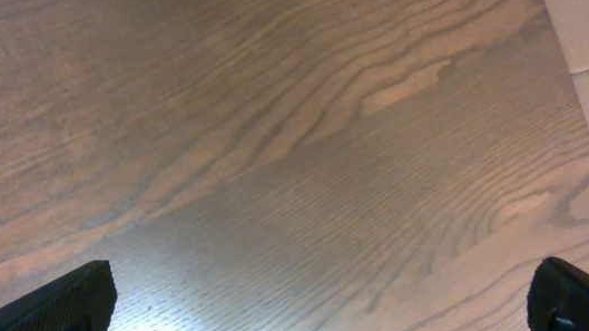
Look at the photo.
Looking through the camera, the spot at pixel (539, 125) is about 42.8 centimeters away.
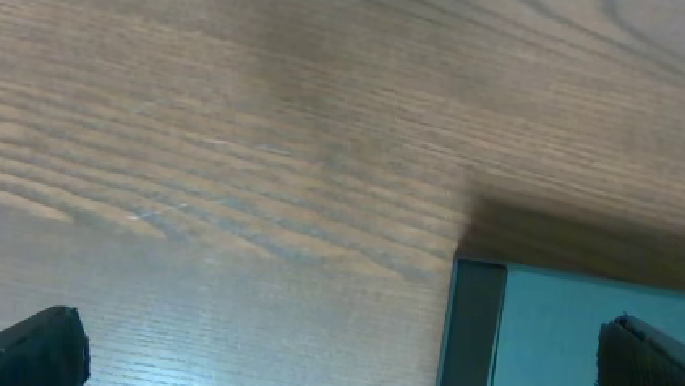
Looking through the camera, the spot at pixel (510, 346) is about 29.4 centimeters away.
